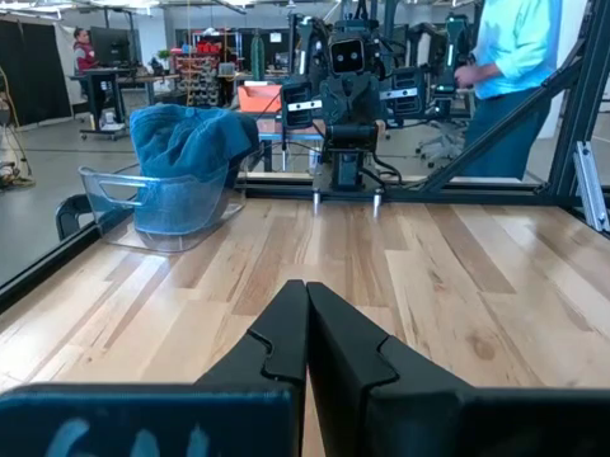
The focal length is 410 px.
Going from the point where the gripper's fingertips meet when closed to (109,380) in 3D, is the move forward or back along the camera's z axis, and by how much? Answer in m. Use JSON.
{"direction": "forward", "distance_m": 0.219}

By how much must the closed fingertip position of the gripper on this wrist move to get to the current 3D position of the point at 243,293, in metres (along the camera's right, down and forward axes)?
(-0.071, 0.052, 0.342)

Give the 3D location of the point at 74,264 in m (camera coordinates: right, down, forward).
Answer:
(-0.300, 0.047, 0.512)

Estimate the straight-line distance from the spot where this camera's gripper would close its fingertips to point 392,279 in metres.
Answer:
0.390

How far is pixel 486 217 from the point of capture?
671 millimetres

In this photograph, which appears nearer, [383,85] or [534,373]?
[534,373]

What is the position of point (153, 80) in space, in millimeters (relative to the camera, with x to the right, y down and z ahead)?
(-1383, -1344, 3646)

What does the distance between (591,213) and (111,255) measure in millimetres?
704

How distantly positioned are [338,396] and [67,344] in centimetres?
38.0

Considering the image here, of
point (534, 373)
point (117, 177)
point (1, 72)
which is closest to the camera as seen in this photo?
point (534, 373)

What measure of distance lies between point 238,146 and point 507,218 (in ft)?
1.427

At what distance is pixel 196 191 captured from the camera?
0.581m

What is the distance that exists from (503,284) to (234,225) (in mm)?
376

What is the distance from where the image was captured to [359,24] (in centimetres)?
60.2

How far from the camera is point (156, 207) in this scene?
0.565m

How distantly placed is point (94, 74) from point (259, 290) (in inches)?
154.01

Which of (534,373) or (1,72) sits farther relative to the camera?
(1,72)

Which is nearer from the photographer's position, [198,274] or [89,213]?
[198,274]

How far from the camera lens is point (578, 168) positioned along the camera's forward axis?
27.07 inches

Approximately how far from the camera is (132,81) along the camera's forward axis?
3.686 metres

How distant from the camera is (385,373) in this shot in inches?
2.46

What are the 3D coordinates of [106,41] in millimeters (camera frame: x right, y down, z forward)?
(-1808, -1703, 3605)

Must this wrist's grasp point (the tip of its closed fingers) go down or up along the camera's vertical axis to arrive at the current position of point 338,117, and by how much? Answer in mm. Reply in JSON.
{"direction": "up", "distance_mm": 178}

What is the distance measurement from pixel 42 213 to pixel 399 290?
315.6cm

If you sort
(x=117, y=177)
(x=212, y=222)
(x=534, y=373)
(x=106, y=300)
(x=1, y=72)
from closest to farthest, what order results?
(x=534, y=373) → (x=106, y=300) → (x=117, y=177) → (x=212, y=222) → (x=1, y=72)

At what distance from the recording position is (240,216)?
673 millimetres

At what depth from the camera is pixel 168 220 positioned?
57.6 centimetres
